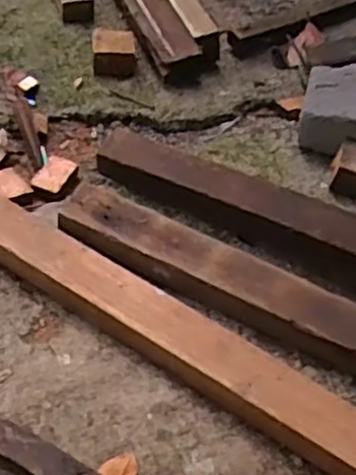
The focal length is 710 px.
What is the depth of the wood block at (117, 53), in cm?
104.9
